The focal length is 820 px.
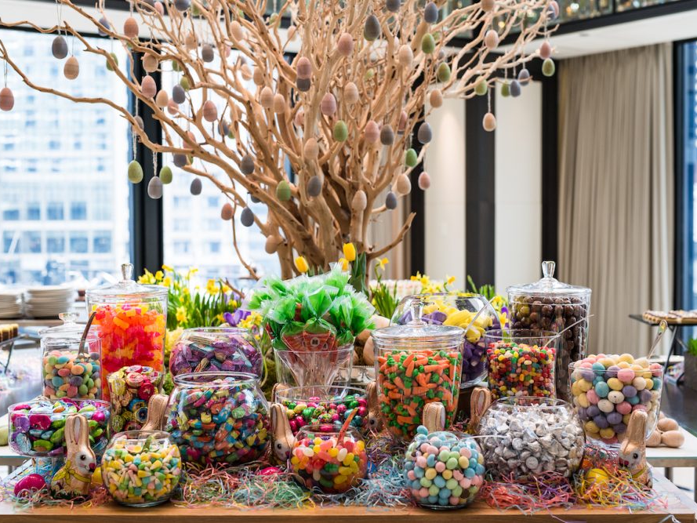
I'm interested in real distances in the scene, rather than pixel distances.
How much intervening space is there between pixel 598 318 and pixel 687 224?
0.84 metres

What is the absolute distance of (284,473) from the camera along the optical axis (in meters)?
1.27

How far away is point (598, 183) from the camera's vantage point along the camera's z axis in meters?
5.45

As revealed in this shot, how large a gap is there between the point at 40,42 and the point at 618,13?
330 centimetres

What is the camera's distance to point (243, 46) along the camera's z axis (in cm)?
193

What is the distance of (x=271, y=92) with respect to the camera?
163 cm

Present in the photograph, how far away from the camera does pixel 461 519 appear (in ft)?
3.82

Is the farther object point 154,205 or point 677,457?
point 154,205

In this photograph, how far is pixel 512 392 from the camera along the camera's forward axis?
144cm

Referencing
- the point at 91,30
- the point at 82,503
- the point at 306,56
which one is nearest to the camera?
the point at 82,503

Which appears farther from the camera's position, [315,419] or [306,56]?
[306,56]

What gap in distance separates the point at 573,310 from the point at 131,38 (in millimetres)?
1039

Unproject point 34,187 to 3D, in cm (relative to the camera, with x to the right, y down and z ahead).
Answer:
(-185, -44, 480)

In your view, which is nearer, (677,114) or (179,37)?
(179,37)

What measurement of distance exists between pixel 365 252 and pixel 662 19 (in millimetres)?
3199

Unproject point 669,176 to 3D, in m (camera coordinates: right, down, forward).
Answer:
(2.01, -0.53, 5.18)

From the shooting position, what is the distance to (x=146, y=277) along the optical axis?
240 centimetres

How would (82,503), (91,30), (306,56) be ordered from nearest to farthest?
(82,503), (306,56), (91,30)

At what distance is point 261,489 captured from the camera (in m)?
1.22

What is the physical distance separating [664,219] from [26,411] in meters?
4.67

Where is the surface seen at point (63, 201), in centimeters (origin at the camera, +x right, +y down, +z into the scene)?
(-171, -36, 488)

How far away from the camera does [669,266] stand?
5.19 metres

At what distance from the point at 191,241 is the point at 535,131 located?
2.39 metres
